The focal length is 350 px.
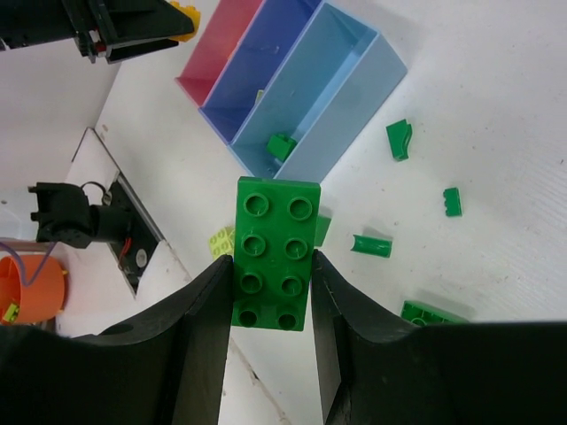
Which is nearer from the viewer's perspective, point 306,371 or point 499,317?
point 499,317

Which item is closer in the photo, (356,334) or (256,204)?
(356,334)

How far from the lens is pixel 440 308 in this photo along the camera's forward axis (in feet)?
0.957

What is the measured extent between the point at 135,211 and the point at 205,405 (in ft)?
1.850

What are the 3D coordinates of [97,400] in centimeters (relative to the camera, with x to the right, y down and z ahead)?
(-2.5, 2.5, 4.6)

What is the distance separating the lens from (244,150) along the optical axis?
1.225 feet

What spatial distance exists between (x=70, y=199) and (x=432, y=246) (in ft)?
1.622

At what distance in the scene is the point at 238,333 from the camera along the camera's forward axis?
0.430m

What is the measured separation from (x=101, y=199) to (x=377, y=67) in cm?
59.7

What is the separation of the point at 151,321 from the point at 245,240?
56 mm

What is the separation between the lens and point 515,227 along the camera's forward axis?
0.266 metres

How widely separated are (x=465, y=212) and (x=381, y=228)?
74 millimetres

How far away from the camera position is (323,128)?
31.5cm

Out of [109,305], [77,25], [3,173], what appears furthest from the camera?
[3,173]

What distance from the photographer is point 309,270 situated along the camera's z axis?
13.6cm

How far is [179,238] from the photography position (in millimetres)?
523

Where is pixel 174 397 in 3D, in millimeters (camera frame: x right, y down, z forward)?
(-21, 35, 66)

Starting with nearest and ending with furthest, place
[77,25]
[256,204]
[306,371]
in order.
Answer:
[256,204]
[77,25]
[306,371]

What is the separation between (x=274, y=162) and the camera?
404 mm

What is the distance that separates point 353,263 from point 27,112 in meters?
0.702

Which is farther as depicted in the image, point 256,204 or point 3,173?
point 3,173

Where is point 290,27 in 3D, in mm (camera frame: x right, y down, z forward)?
(6, -212, 393)

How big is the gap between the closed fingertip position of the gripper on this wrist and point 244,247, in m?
0.022

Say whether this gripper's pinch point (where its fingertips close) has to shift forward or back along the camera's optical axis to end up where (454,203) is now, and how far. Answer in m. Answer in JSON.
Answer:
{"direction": "forward", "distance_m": 0.138}

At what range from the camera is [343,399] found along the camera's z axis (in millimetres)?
68

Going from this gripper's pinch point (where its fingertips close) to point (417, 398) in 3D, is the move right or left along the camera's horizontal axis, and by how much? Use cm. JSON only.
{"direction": "right", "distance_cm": 2.0}

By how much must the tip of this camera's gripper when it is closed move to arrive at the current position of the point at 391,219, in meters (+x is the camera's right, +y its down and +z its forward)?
(0.104, -0.015, 0.178)
